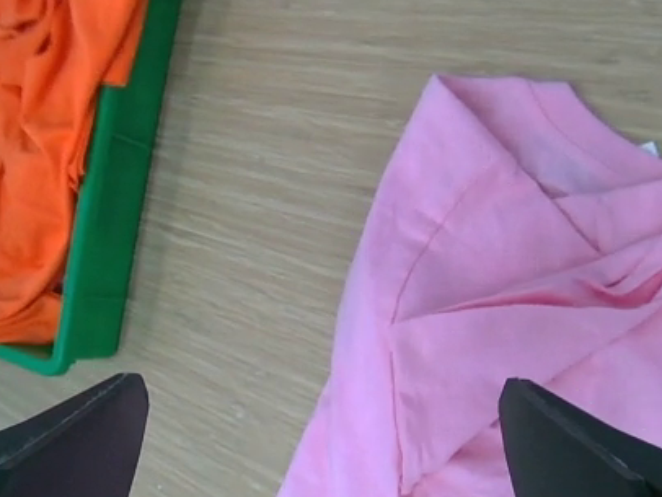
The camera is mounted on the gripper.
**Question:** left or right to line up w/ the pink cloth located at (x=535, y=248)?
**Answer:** right

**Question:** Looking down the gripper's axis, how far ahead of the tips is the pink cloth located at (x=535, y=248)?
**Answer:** I'd say 167 mm.

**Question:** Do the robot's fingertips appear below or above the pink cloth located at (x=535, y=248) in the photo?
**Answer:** The robot's fingertips appear below the pink cloth located at (x=535, y=248) in the photo.

